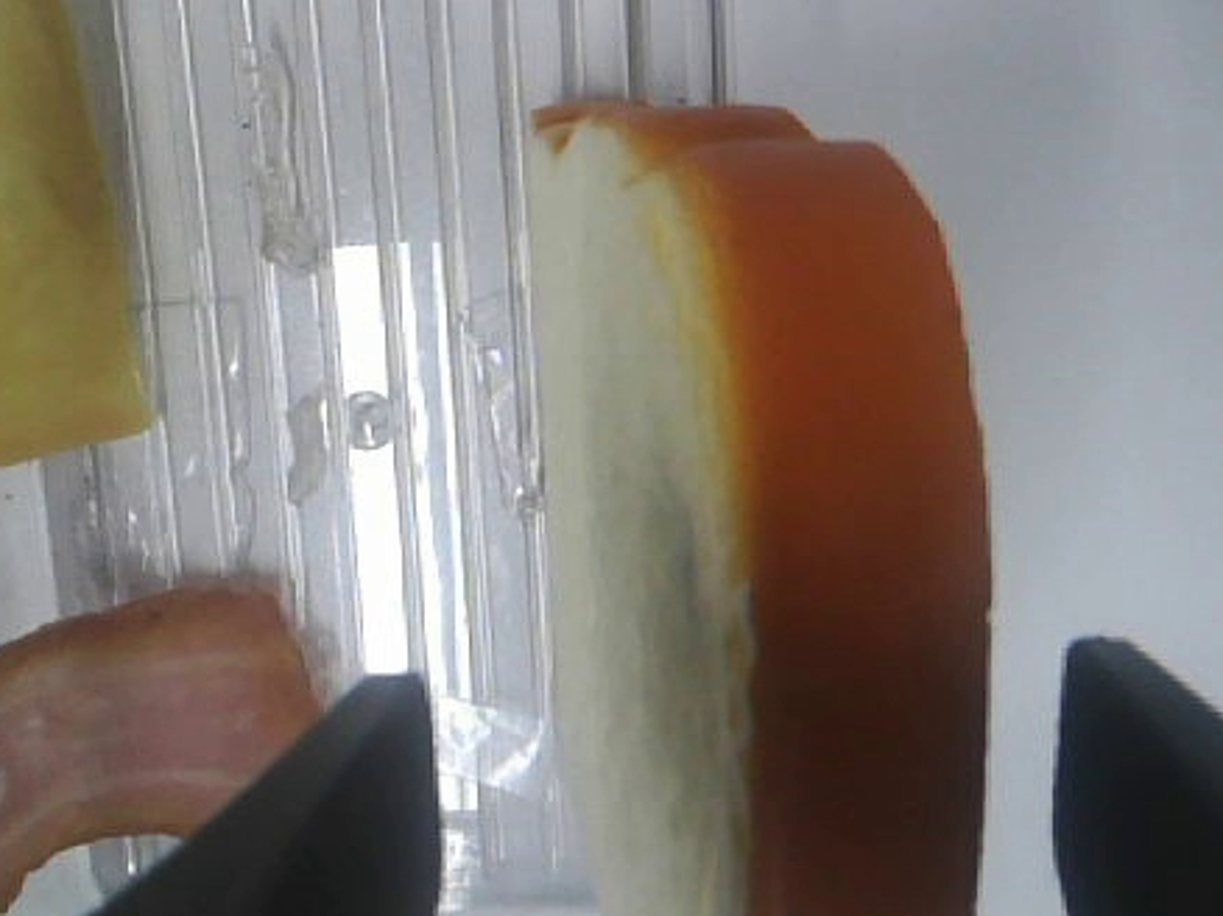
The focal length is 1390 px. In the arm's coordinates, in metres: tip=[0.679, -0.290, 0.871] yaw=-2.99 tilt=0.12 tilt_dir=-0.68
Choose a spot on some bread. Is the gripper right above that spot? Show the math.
Bread: pixel (760, 437)
Spot straight below the gripper: (722, 756)
Gap right in the picture ≈ 0.003 m
Gap up in the picture ≈ 0.030 m
Picture right, in the arm's axes = (cos(yaw), sin(yaw)) = (cos(-2.99), sin(-2.99)) = (-0.989, -0.151)
Picture up, in the arm's axes = (-sin(yaw), cos(yaw)) = (0.151, -0.989)
Move = gap right × picture right + gap up × picture up = 0.003 × (-0.989, -0.151) + 0.030 × (0.151, -0.989) = (0.002, -0.030) m
Goal = tip + move = (0.679, -0.290) + (0.002, -0.030) = (0.681, -0.320) m
Distance to move = √(0.002² + (-0.030)²) = 0.030 m
Lined up (within 0.02 m)? 0.030 ≥ 0.02, so no
